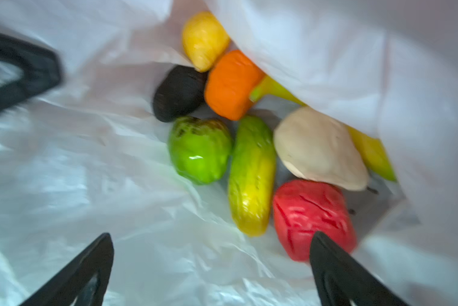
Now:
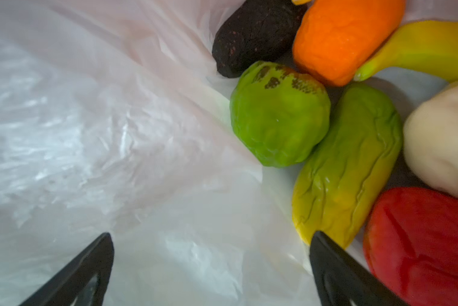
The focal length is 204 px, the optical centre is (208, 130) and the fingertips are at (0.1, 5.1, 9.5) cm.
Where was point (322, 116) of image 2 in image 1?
[214, 146]
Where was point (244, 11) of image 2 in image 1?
[167, 80]
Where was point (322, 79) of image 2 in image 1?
[222, 117]
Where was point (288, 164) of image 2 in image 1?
[210, 180]
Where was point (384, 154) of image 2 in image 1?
[264, 154]
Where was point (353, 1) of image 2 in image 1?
[232, 70]
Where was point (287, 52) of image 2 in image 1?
[202, 101]
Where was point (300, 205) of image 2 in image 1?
[229, 203]
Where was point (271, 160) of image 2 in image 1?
[198, 181]
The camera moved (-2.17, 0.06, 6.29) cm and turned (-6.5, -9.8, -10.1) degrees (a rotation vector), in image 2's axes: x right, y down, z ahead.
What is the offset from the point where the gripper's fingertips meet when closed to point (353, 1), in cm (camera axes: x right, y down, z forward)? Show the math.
In image 1: (232, 70)
Lens distortion: small
With the camera's turn undone = (232, 70) rotated by (6.5, 9.8, 10.1) degrees = (283, 50)
Disparity in x = 283 − 353 = -70 px
Pixels from centre = 283 − 208 = 75 px
Depth = (focal length × move right − pixels from centre × move ahead) ÷ disparity = (204 × (-2.17) − 75 × 6.29) ÷ (-70) = (-442.68 − 471.75) ÷ (-70) = -914.43 ÷ (-70) = 13.1 cm
Right of the camera ≈ 9.3 cm
Down from the camera ≈ -7.7 cm
From the fingertips = (right, down, depth) − fingertips = (9.3, -7.7, 13.1) − (0.1, 5.1, 9.5) = (9.2, -12.8, 3.6) cm
Between the fingers? no
